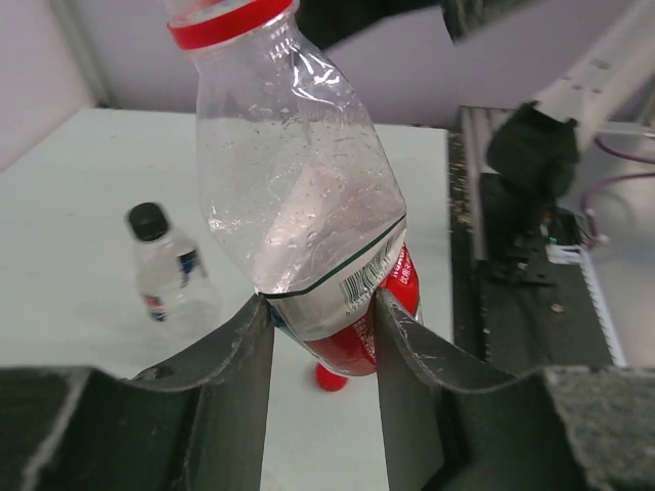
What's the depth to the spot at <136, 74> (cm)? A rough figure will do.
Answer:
78
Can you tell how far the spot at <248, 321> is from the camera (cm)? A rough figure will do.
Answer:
11
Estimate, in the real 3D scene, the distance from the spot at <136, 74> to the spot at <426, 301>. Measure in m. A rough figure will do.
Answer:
0.71
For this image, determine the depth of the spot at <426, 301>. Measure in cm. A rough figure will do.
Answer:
44
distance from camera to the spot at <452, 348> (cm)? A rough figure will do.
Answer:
9
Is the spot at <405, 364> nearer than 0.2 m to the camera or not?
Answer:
yep
